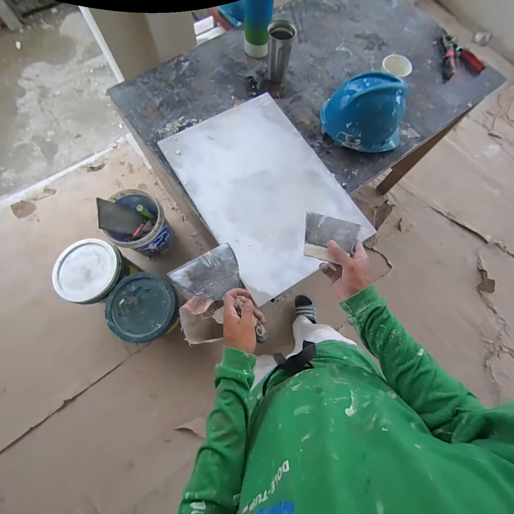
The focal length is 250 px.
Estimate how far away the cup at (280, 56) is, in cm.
80.9
